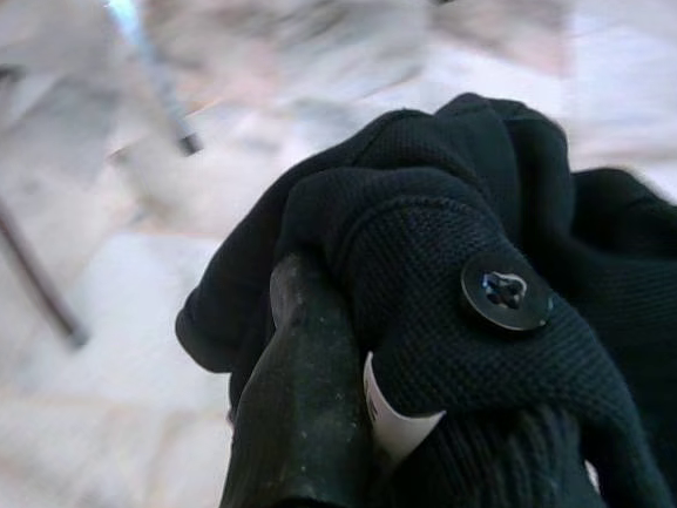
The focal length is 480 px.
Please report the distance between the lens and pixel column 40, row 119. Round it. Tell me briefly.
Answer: Around 89 cm.
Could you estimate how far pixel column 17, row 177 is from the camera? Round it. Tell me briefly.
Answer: About 85 cm.
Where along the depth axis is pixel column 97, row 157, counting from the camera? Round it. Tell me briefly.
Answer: 87 cm or so.
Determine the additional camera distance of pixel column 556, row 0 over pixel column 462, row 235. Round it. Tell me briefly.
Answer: Close to 100 cm.
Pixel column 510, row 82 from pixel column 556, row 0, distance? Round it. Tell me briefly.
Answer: About 28 cm apart.
